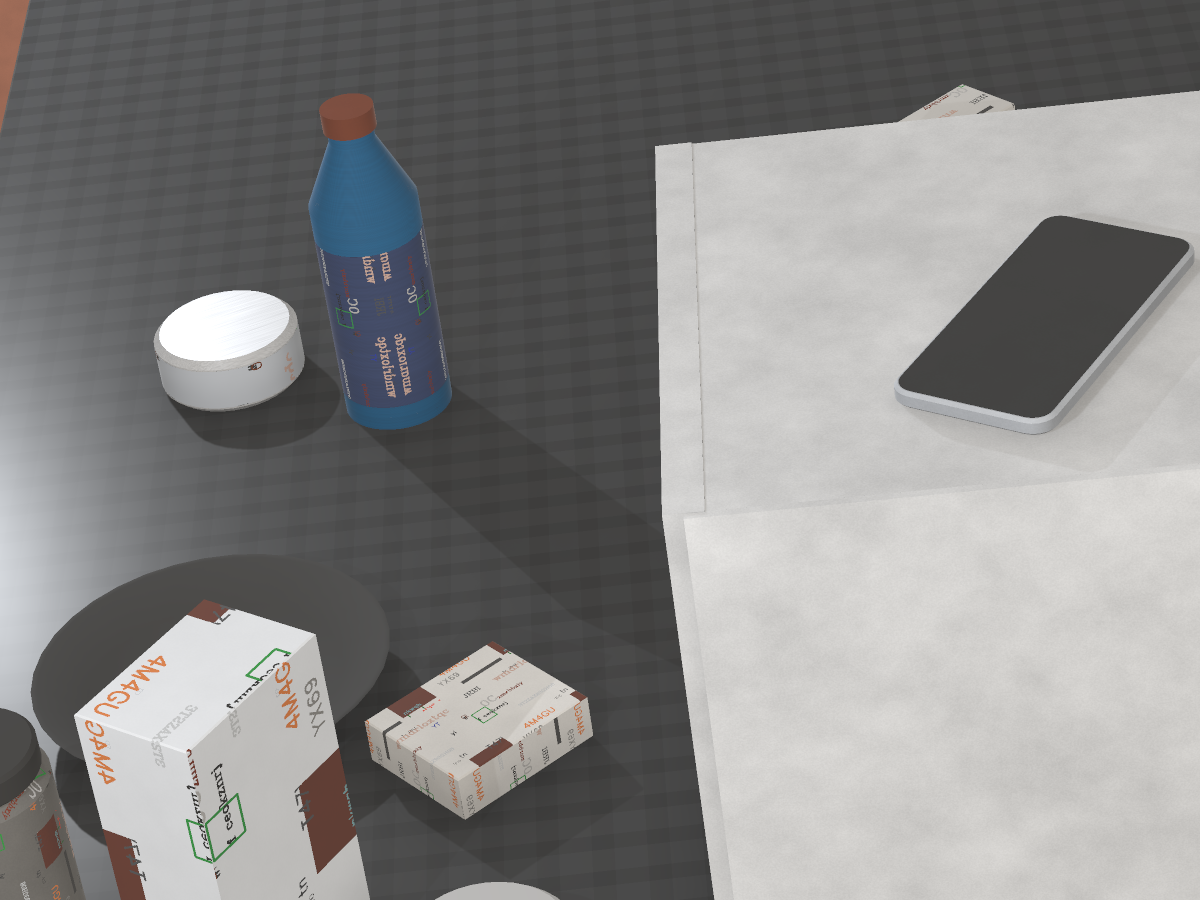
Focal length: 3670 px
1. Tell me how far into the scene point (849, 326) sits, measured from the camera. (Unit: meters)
1.57
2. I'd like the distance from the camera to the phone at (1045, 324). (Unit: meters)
1.54
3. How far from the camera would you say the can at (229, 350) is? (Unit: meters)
2.12
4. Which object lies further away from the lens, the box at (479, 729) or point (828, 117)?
point (828, 117)
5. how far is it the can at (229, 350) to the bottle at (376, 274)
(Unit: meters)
0.13
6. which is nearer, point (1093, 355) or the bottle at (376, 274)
point (1093, 355)
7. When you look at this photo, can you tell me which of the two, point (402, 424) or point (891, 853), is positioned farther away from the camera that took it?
point (402, 424)
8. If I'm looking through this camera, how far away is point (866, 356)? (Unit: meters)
1.55
